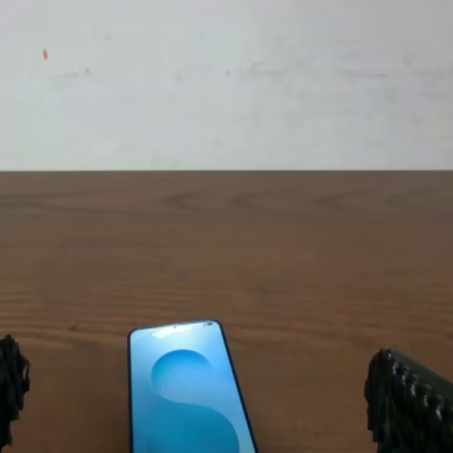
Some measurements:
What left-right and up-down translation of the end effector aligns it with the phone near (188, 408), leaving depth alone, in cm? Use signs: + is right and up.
(-0.4, -15.0)
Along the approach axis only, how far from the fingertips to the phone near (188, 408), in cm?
11.5
